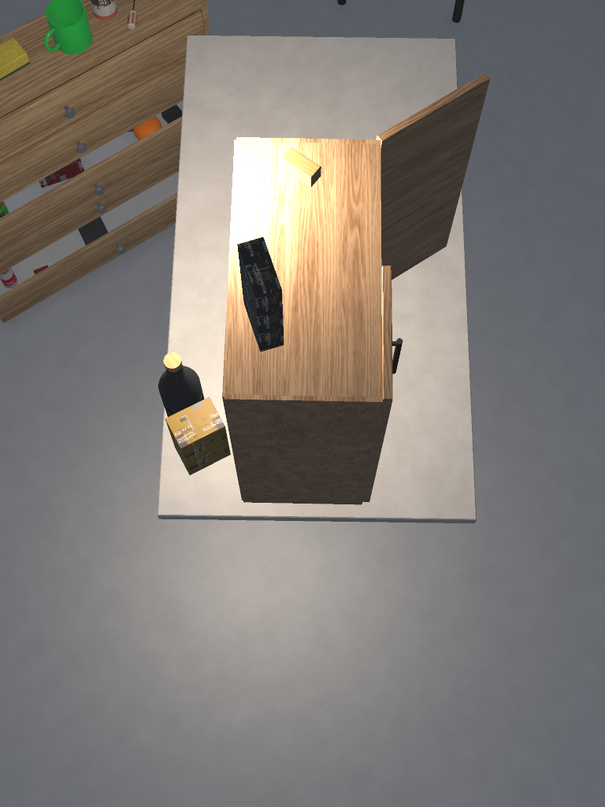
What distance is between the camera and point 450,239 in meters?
2.268

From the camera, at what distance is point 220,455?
2.072 m

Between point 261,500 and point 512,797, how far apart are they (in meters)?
1.199

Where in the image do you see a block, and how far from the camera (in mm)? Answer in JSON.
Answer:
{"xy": [301, 167], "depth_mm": 1648}

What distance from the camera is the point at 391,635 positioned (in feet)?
9.345

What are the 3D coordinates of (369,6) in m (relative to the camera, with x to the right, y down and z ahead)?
(0.221, -1.304, 3.561)

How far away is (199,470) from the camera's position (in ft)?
6.853

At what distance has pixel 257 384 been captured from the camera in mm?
1554

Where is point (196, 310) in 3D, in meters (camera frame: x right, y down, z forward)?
(-0.216, -0.190, 2.211)

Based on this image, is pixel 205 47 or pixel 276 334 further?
pixel 205 47

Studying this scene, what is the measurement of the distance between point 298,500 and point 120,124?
1.266m

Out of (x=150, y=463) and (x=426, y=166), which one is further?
(x=150, y=463)

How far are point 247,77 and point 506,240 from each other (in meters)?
1.148

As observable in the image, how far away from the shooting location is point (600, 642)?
111.94 inches

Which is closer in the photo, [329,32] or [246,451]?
[246,451]

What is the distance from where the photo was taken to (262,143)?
1.695 m

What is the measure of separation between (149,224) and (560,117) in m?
1.338

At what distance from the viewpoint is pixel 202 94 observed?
7.853 ft
